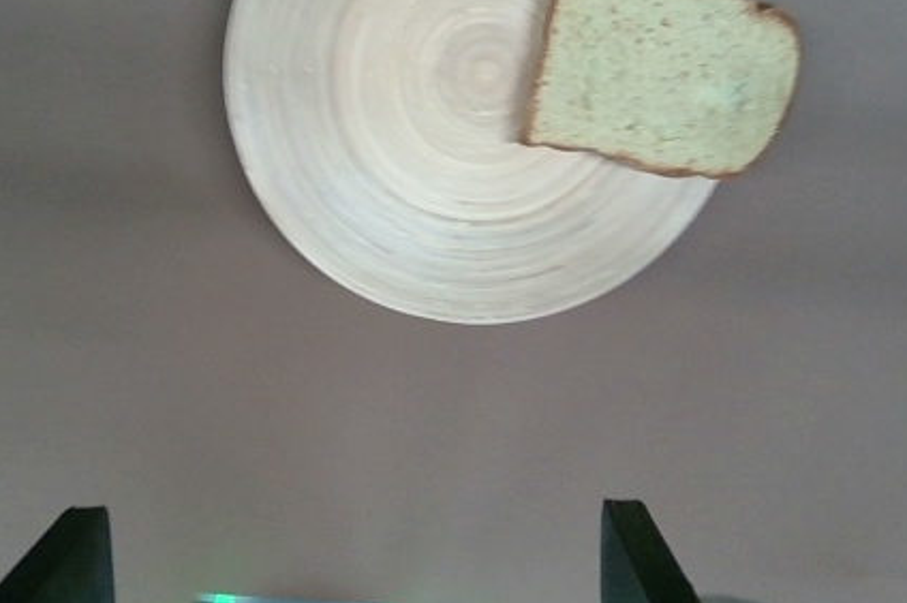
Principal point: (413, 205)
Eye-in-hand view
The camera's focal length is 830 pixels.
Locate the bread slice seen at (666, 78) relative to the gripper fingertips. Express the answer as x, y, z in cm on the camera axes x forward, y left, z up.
30.2, -15.3, 13.4

